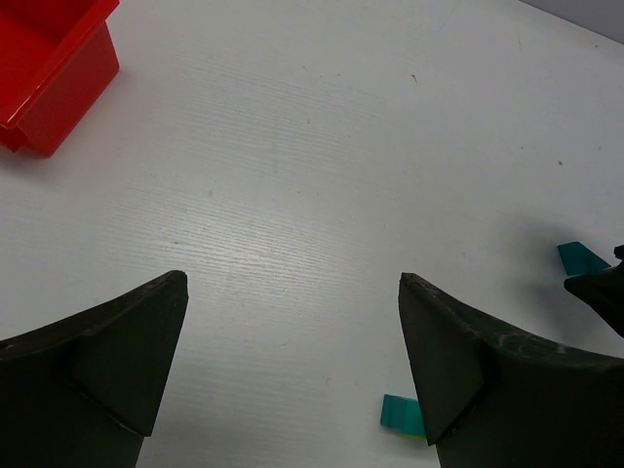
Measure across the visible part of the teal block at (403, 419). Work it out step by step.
Real size ≈ 2.4 cm
Opposite edges: (401, 431), (407, 399)
Size in the image = sqrt((407 - 401)^2 + (431 - 399)^2) = 33 px
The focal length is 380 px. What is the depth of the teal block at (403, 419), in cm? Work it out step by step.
Distance = focal length * real size / size in the image = 380 * 2.4 / 33 = 27.6 cm
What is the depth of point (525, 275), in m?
0.403
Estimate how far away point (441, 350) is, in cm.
10.1
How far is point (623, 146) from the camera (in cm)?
48.5
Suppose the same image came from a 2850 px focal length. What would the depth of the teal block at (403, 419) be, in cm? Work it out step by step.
Distance = focal length * real size / size in the image = 2850 * 2.4 / 33 = 207.3 cm
